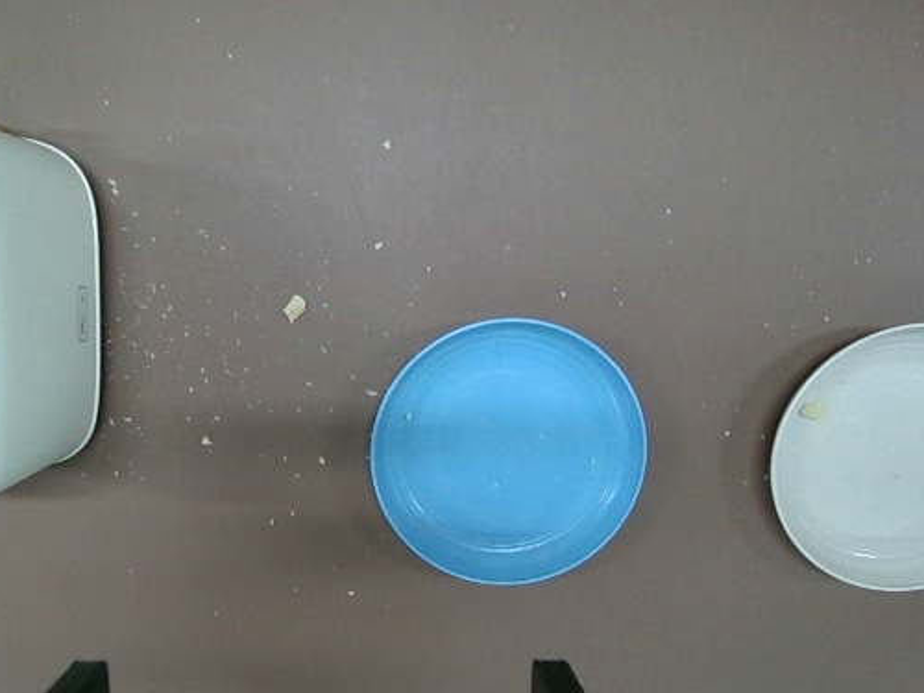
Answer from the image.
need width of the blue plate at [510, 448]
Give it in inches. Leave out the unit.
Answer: 7.8
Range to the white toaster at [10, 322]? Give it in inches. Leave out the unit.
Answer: 15.6
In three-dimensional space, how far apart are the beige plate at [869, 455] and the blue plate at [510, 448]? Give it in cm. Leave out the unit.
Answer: 26.2
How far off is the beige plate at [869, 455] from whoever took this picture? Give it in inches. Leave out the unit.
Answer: 20.5
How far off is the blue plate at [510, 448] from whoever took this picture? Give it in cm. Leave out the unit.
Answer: 53.3
